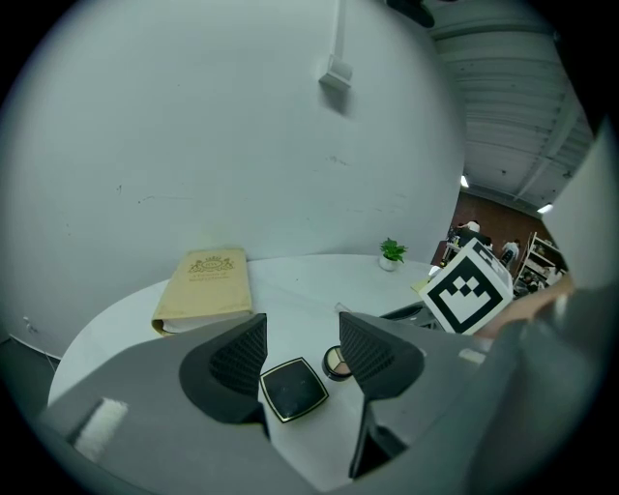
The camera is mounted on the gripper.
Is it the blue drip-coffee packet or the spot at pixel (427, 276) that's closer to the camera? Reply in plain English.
There isn't a blue drip-coffee packet in this view.
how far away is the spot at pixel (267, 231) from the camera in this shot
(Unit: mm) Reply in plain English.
I'd estimate 406 mm.
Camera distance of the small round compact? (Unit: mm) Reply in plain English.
Close to 168 mm.
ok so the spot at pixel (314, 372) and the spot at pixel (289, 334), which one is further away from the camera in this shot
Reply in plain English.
The spot at pixel (289, 334) is the more distant one.
